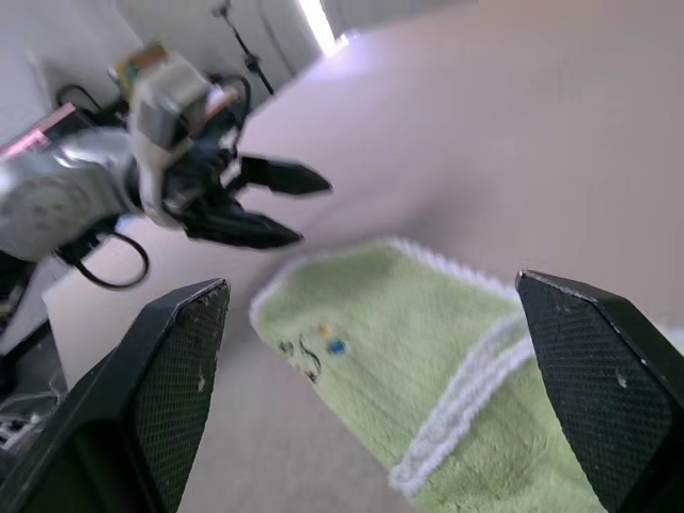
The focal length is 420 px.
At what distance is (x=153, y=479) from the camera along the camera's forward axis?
0.203 feet

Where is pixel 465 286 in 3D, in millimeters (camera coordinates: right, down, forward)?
(73, 17, 238)

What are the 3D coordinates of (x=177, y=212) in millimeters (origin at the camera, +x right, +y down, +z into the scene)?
(-104, -29, 275)

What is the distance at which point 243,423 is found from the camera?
10.09 inches

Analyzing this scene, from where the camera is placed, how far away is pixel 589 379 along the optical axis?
73 mm

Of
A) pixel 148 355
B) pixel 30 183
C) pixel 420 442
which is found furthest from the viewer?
pixel 30 183

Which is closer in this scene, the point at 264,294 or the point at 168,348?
the point at 168,348

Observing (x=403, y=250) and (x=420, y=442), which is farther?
(x=403, y=250)

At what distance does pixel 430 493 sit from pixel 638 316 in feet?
0.449

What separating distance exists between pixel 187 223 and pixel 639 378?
0.877 ft

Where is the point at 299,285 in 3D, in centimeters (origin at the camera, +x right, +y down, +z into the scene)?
(-2.8, 2.2, 31.8)

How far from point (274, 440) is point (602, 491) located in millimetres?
195

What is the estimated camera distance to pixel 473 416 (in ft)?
0.604

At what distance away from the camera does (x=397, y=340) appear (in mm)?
238

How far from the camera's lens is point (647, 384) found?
6.0 cm

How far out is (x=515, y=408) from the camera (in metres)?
0.176

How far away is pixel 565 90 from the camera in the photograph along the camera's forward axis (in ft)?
1.054

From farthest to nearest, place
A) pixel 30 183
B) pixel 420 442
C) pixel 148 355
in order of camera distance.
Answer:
pixel 30 183 → pixel 420 442 → pixel 148 355

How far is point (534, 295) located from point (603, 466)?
0.036 meters

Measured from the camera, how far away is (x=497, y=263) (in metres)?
0.239

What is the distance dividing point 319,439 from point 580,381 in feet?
0.567
